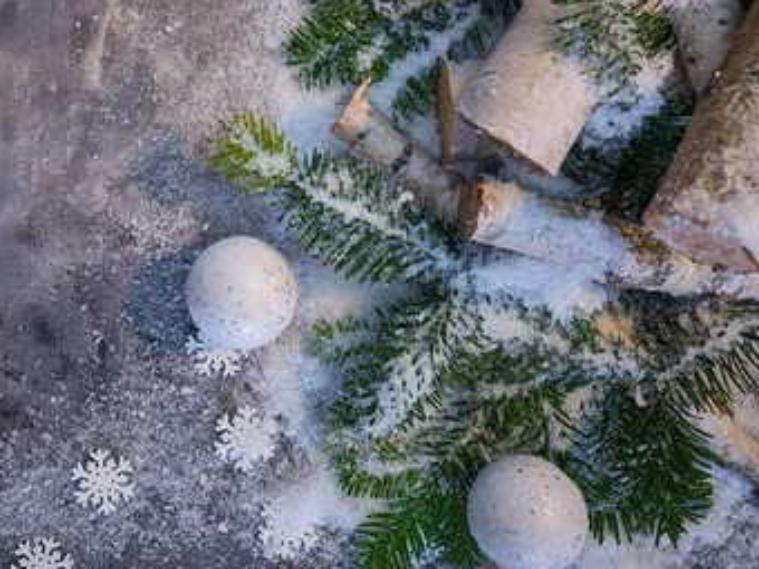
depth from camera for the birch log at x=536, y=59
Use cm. 68.8 centimeters from the camera.
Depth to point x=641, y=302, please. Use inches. Its depth is about 28.9 inches.
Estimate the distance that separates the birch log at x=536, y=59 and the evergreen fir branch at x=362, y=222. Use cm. About 9.5 centimeters apart.
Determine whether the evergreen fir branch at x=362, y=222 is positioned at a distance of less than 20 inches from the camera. No
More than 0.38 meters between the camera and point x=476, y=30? Yes
